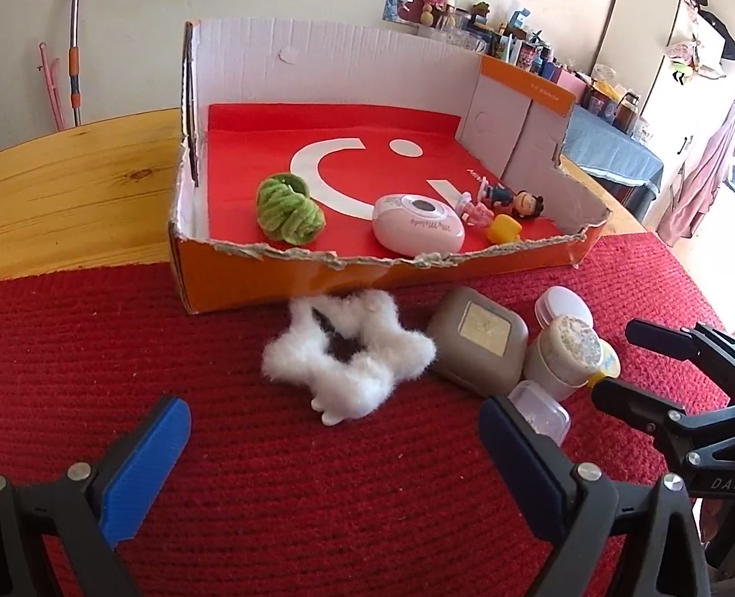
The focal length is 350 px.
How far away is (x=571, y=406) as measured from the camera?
153 millimetres

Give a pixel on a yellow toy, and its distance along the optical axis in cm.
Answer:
[502,228], 21.0 cm

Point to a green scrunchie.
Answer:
(287, 210)

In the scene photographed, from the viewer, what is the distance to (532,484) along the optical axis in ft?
0.235

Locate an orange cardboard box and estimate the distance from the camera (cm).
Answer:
(241, 280), 12.9 cm

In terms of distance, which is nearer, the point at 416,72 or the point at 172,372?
the point at 172,372

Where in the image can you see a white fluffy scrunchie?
[346,354]

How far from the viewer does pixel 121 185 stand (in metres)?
0.203

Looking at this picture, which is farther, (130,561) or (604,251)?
(604,251)

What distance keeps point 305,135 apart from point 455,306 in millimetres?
214

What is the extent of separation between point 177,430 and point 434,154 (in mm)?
308

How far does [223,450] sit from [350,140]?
10.74 inches

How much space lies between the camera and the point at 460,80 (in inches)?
11.81

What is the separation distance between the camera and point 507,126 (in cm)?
28.7

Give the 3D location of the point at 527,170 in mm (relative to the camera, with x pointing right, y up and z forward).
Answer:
(146, 114, 278)

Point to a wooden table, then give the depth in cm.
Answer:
(47,186), 18.7 cm

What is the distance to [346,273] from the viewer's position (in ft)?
0.446

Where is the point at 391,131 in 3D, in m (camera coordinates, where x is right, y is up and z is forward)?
(0.026, 0.165, 0.318)

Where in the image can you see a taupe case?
(477, 338)

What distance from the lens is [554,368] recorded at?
0.141 metres

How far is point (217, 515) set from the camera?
92 millimetres

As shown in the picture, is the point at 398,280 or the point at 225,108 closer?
the point at 398,280

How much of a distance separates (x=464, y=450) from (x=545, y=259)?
137mm
